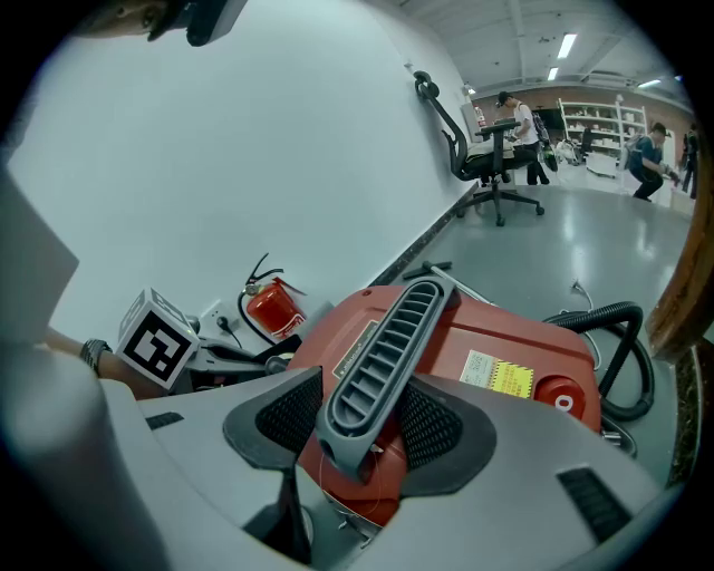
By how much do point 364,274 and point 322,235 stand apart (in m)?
0.273

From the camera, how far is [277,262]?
1.800ft

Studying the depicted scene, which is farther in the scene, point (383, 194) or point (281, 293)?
point (383, 194)

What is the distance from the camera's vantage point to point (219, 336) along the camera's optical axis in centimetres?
44.8

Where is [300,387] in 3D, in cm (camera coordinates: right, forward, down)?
(-3.2, 8.1, 5.4)

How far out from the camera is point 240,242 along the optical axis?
0.460m

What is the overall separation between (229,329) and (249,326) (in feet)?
0.265

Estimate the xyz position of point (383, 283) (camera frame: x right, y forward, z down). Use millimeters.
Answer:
(125, 871, -17)

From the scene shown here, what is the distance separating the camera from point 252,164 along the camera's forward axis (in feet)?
1.371

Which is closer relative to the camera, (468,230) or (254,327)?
(254,327)

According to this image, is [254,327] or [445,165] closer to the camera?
[254,327]

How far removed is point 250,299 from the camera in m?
0.440

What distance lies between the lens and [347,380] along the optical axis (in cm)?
9.6

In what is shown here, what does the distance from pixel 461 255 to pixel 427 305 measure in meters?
0.927

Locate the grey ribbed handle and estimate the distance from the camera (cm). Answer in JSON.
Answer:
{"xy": [379, 357], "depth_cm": 10.2}

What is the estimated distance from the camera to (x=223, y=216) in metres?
0.409

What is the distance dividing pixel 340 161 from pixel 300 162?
0.584 feet

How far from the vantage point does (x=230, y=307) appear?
1.539 feet
